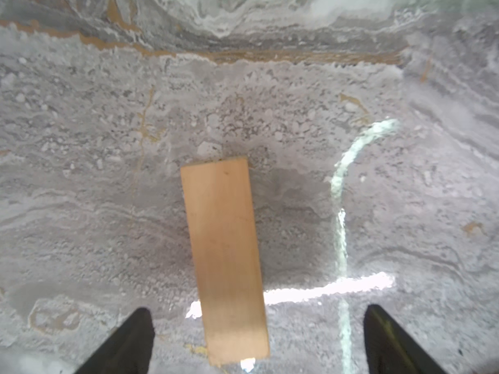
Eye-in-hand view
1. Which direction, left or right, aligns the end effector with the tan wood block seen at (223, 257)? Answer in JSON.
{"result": "left"}
